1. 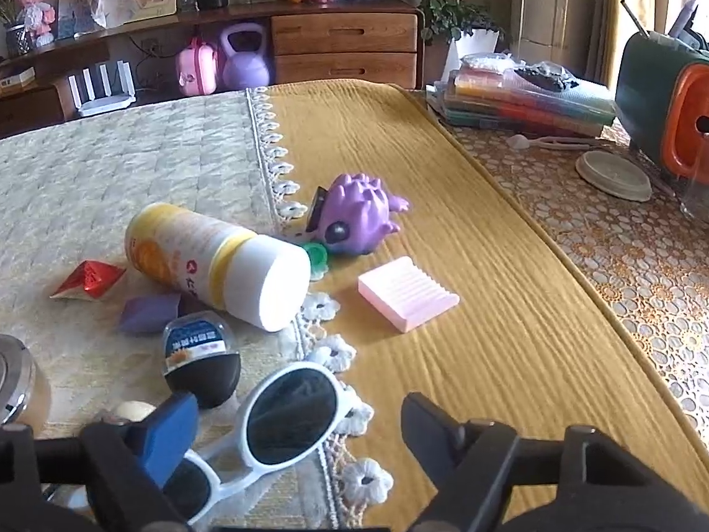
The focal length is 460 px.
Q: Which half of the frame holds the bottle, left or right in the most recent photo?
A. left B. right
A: A. left
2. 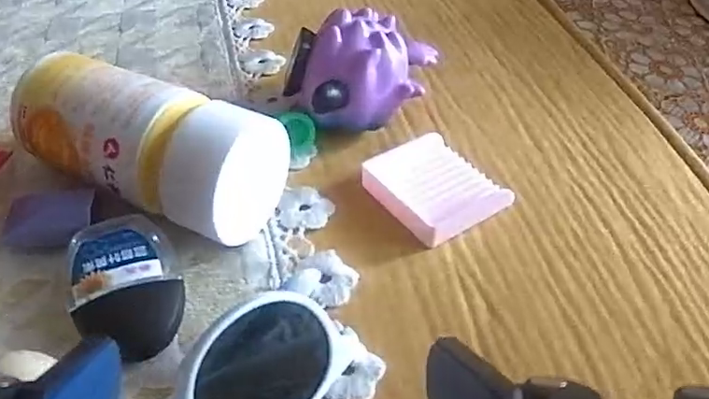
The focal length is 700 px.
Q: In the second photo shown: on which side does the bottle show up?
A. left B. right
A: A. left
